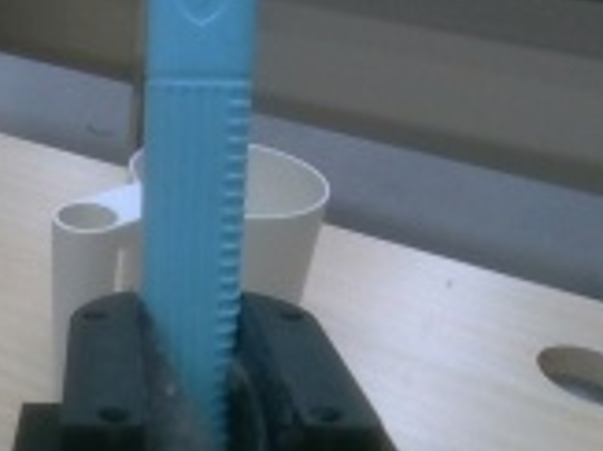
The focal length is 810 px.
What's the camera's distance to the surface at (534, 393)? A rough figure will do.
39 centimetres
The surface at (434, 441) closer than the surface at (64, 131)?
Yes
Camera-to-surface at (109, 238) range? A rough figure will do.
25 centimetres
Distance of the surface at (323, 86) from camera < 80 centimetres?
No
